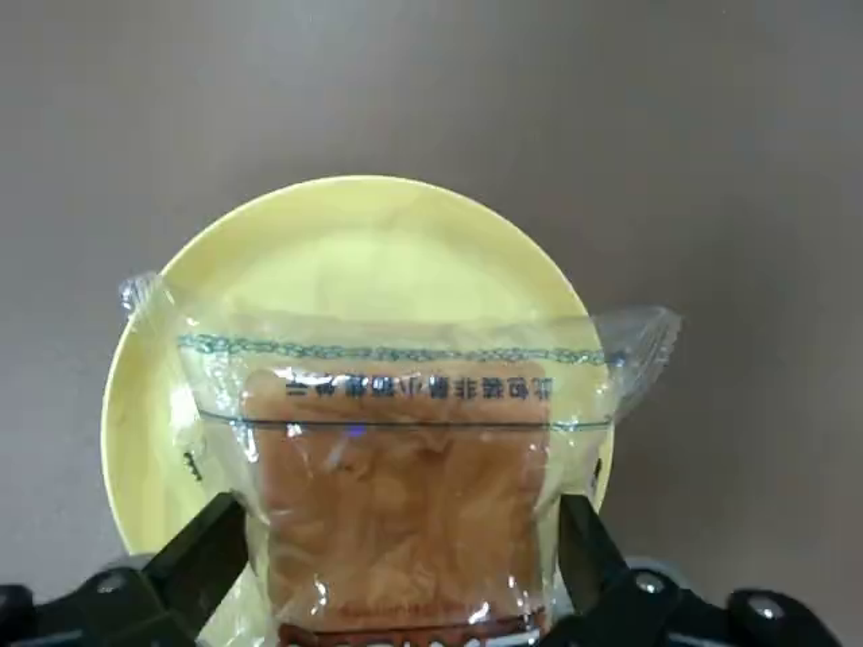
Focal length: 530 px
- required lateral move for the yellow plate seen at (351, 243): left
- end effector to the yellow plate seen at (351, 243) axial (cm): 5.9
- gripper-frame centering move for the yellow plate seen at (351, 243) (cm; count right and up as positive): (-2.5, 7.8)
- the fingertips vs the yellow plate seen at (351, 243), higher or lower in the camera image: lower
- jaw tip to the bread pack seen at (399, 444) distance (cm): 3.2
